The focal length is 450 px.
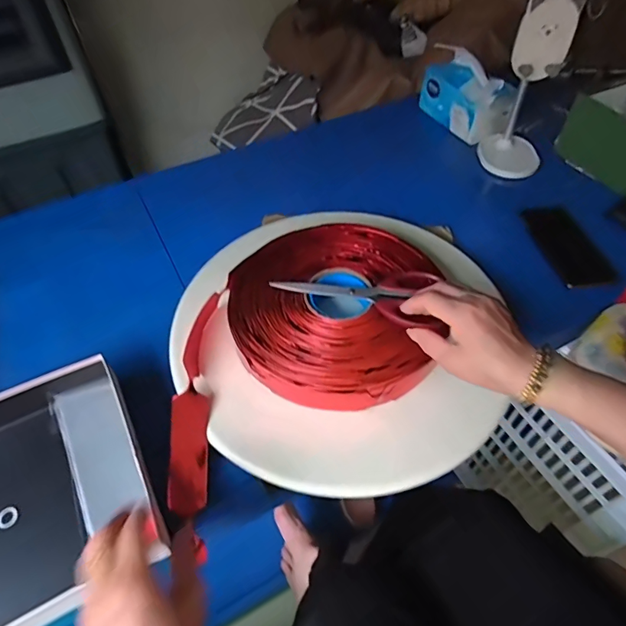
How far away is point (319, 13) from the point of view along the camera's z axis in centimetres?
138.1

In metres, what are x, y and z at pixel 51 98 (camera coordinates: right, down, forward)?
(-0.630, -0.516, 1.079)

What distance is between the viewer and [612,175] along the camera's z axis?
0.740 meters

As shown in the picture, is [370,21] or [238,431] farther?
[370,21]

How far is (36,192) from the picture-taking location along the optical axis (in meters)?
1.211

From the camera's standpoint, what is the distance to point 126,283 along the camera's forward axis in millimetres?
657

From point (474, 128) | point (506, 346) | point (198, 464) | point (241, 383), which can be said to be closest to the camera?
point (506, 346)

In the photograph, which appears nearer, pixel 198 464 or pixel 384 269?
pixel 198 464

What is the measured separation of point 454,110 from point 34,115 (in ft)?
3.193

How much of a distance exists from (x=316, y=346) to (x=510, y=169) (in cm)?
54.2

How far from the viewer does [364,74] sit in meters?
1.208

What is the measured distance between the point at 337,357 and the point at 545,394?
199mm

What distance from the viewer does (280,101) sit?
1324mm

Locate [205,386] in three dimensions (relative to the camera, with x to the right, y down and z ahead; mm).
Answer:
(-118, 80, 490)

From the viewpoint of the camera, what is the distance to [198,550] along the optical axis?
41.6cm

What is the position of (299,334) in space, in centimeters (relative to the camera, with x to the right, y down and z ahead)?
(-1.5, 2.4, 49.4)

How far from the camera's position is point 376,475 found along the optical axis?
50.2cm

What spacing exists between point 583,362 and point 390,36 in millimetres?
1131

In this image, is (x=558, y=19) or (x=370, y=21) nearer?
(x=558, y=19)

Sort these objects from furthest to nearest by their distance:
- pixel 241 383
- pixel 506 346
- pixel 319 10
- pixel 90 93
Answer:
pixel 319 10 → pixel 90 93 → pixel 241 383 → pixel 506 346

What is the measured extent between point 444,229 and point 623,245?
26.2 centimetres

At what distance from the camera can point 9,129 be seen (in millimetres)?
1075

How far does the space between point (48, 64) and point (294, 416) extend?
103.3 cm
